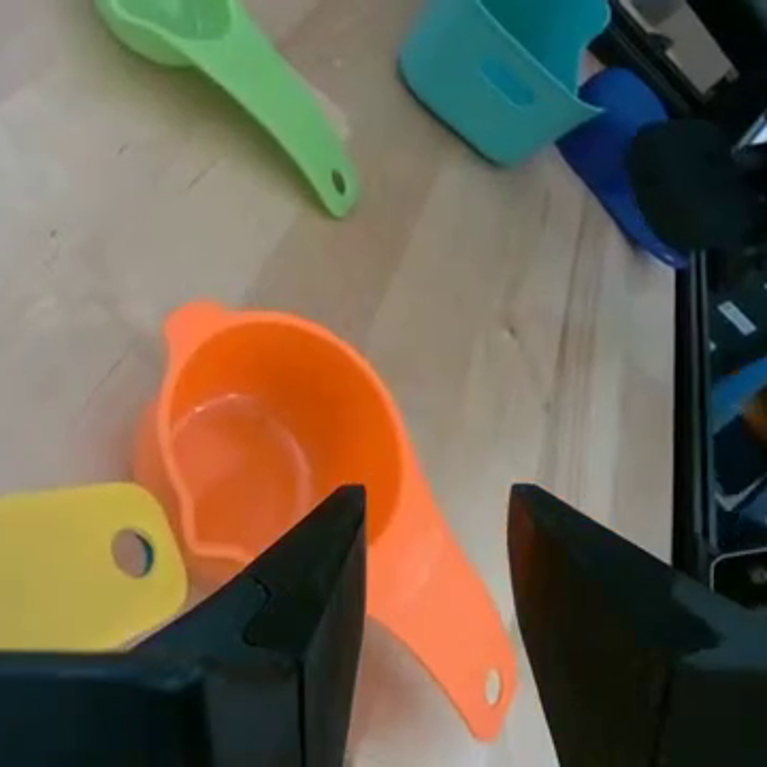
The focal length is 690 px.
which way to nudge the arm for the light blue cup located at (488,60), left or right To reach the light blue cup located at (488,60), the hand has to go right.
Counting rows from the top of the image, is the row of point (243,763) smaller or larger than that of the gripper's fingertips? The row number is larger for point (243,763).
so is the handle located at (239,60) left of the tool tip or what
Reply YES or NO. YES
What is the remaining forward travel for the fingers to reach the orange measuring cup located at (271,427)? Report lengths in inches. The fingertips would come level with the orange measuring cup located at (271,427) after a forward move of 4.0 in.
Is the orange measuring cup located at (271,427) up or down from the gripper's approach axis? For pointing at the orange measuring cup located at (271,427), the required vertical shift in the end effector's frame is down.
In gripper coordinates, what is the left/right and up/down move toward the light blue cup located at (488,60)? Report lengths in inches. To line the gripper up with the light blue cup located at (488,60) in its own frame, it should move 1.8 in to the right and 3.6 in up.
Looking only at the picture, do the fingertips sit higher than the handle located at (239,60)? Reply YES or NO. NO.
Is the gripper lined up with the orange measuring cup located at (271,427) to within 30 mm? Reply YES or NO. NO
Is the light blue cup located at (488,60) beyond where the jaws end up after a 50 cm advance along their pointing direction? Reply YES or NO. NO
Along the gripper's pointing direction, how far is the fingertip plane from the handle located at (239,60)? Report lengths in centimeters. The fingertips would come level with the handle located at (239,60) after a forward move of 18.6 cm.
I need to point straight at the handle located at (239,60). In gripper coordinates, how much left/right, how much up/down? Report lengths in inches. The in-plane displacement from the gripper axis to the handle located at (239,60) amounts to 2.3 in to the left and 3.3 in up.
